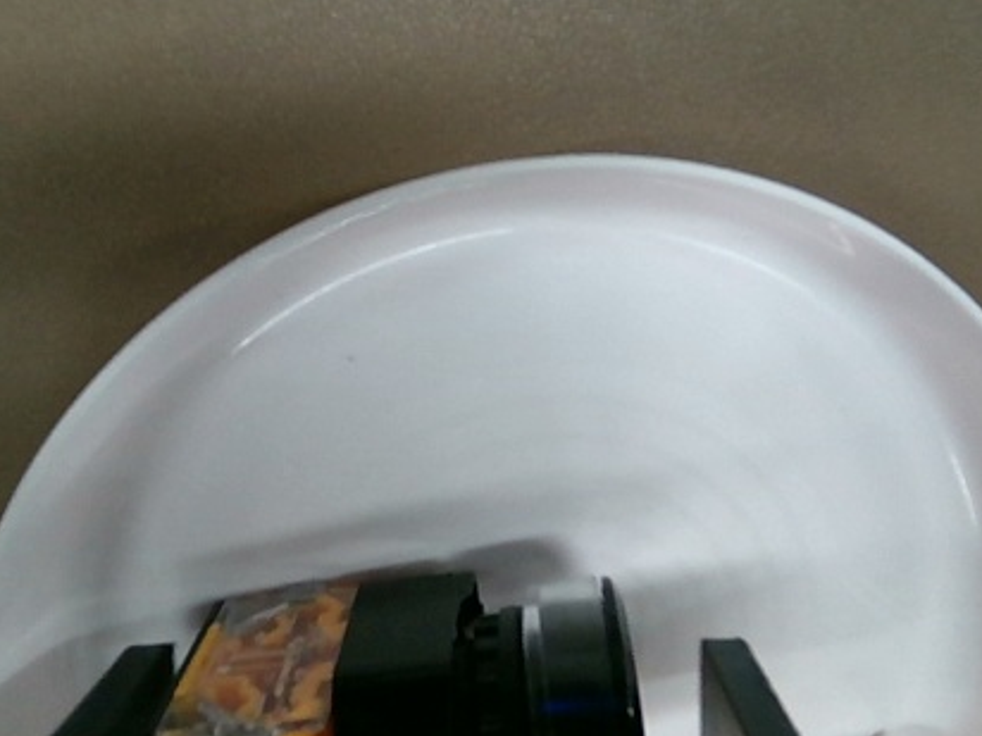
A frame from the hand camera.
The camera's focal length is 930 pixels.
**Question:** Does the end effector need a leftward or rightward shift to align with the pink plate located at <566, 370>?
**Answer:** right

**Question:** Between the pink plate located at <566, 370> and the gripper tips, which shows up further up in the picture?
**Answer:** the pink plate located at <566, 370>

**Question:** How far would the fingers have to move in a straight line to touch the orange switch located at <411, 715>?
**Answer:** approx. 4.1 centimetres

